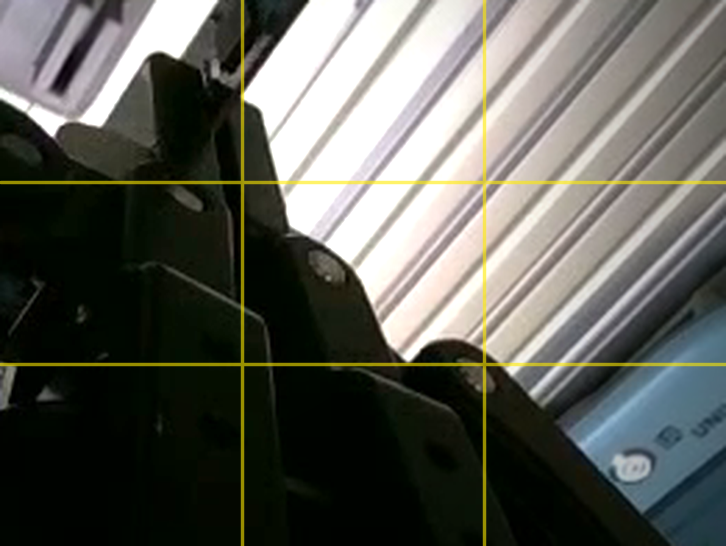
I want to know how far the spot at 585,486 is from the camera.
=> 11.2 cm
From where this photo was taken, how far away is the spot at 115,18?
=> 32.3 cm
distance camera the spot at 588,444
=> 43.5 cm
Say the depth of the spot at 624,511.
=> 11.0 cm
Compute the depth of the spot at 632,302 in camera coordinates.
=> 44.0 cm
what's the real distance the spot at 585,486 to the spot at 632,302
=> 33.7 cm
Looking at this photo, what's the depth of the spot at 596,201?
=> 41.2 cm
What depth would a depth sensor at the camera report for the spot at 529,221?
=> 41.1 cm
